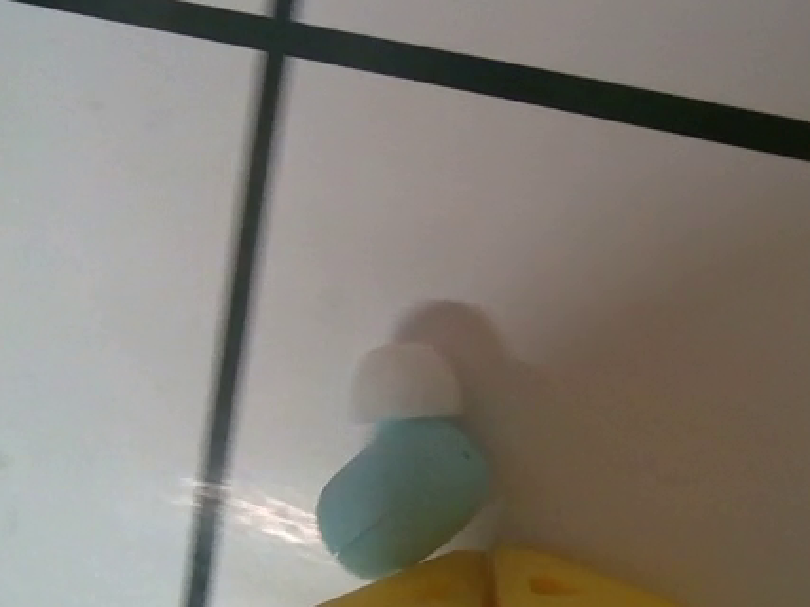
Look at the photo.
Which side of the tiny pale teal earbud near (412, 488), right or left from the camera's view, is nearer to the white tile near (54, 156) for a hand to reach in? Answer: left
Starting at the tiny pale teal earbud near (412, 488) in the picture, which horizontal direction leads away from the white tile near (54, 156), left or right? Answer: right
